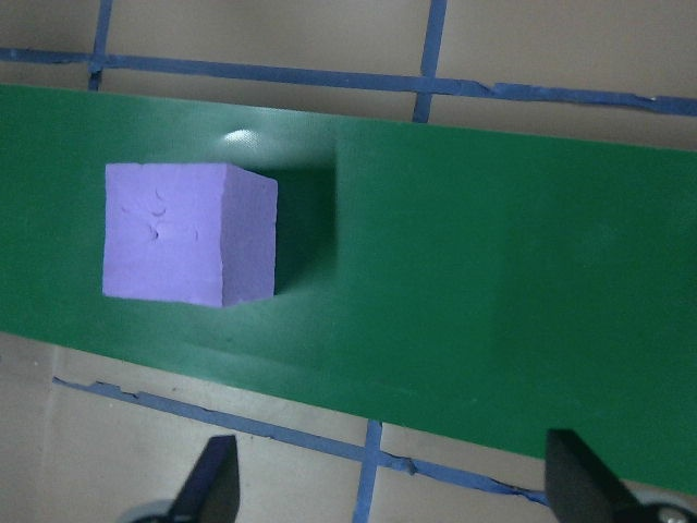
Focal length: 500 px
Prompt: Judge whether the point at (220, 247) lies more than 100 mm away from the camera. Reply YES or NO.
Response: YES

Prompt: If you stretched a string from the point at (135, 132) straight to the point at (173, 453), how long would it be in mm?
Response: 228

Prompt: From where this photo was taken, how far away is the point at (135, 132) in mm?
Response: 279

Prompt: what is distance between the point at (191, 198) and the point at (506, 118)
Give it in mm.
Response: 191

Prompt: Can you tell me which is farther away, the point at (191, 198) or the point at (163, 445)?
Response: point at (163, 445)

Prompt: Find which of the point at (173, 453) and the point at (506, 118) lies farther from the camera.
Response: point at (173, 453)

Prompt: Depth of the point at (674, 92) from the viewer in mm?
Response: 281

